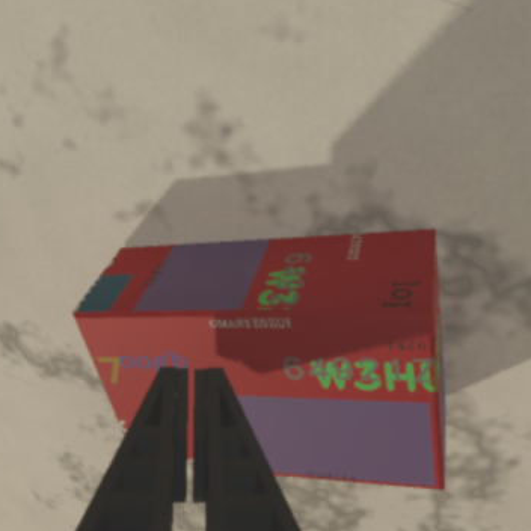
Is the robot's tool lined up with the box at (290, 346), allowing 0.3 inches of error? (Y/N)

N

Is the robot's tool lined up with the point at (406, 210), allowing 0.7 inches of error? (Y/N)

N

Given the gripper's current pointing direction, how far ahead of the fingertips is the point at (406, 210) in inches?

0.8

